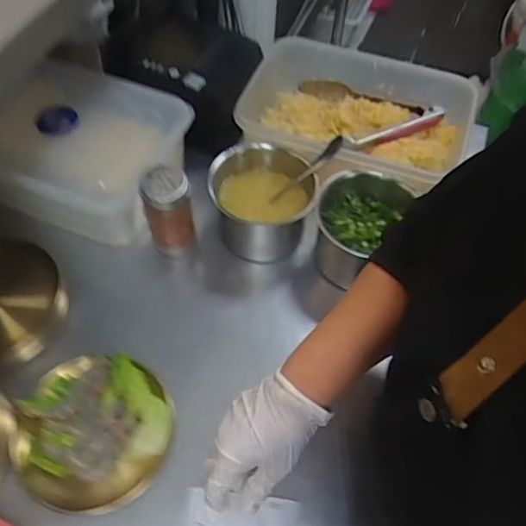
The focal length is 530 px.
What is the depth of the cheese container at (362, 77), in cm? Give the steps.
Edges: (239, 96), (467, 149)
Real span ≈ 32.7 cm
Apparent span = sqrt((467 - 239)^2 + (149 - 96)^2) = 234 px
Distance = focal length * real span / apparent span = 530 * 32.7 / 234 = 74.1 cm
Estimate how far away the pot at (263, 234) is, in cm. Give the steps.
Edges: (263, 142), (263, 263)
Real span ≈ 16.2 cm
Apparent span = 263 - 142 = 121 px
Distance = focal length * real span / apparent span = 530 * 16.2 / 121 = 71.0 cm
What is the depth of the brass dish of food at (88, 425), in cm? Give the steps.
Edges: (10, 436), (173, 436)
Real span ≈ 17.6 cm
Apparent span = 173 - 10 = 163 px
Distance = focal length * real span / apparent span = 530 * 17.6 / 163 = 57.2 cm
